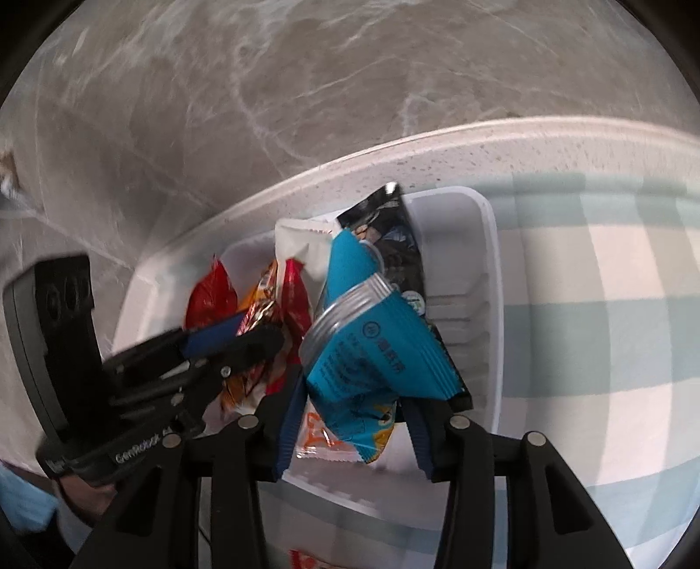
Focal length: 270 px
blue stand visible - no
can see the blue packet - yes
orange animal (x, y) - not in view
